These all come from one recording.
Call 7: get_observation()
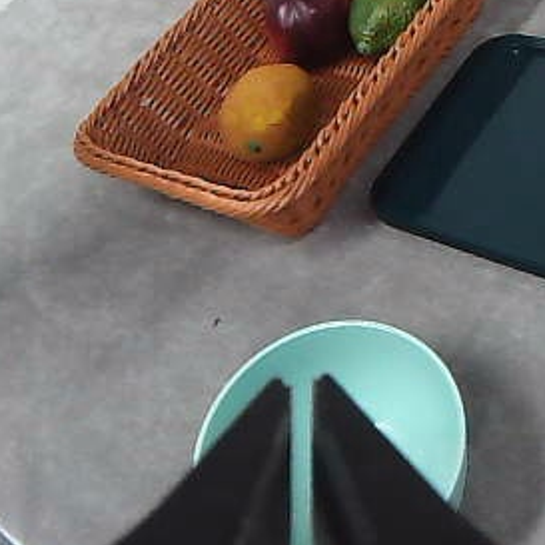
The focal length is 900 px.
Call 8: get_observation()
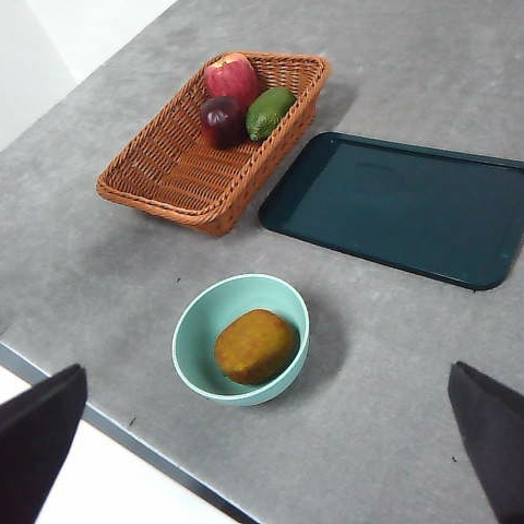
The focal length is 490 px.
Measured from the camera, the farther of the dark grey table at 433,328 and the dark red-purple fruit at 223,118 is the dark red-purple fruit.
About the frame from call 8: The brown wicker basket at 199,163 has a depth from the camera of 64.5 cm.
